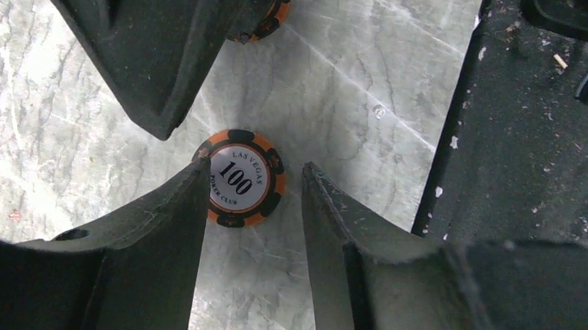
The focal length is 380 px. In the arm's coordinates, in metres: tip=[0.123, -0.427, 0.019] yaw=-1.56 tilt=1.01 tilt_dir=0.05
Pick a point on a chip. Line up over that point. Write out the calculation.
Chip: at (248, 177)
Going straight down, the gripper lands at: (255, 167)
Error right in the image ~ -0.003 m
Error up in the image ~ -0.004 m
Image right, in the arm's axes = (cos(yaw), sin(yaw)) = (cos(-1.56), sin(-1.56)) = (0.011, -1.000)
Image up, in the arm's axes = (-sin(yaw), cos(yaw)) = (1.000, 0.011)
Move = error right * image right + error up * image up = -0.003 * (0.011, -1.000) + (-0.004) * (1.000, 0.011) = (-0.004, 0.003) m
Target = tip + move = (0.123, -0.427) + (-0.004, 0.003) = (0.119, -0.424) m
Distance to move = sqrt((-0.004)**2 + 0.003**2) = 0.005 m
Lined up before the move (within 0.02 m)? 0.005 < 0.02, so yes
